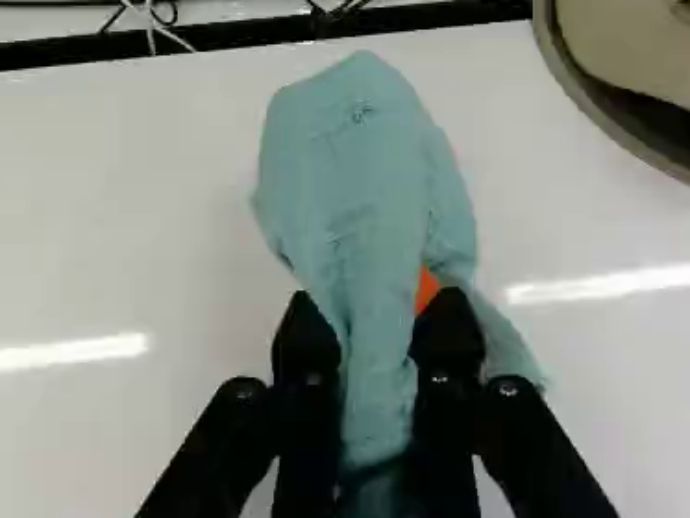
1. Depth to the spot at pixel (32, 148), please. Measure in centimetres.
26.8 cm
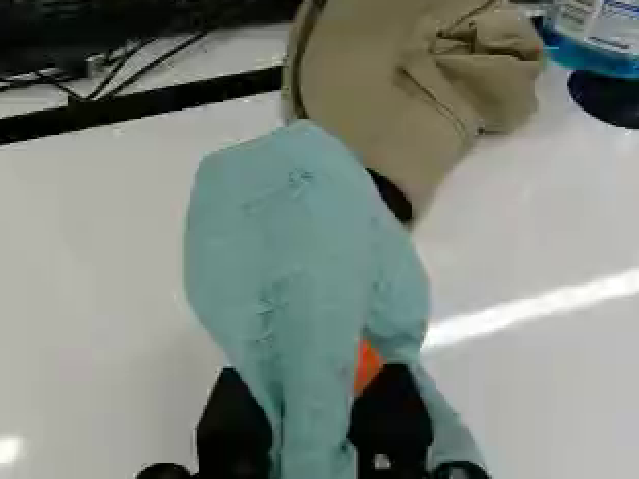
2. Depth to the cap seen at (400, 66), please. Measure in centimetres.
39.6 cm
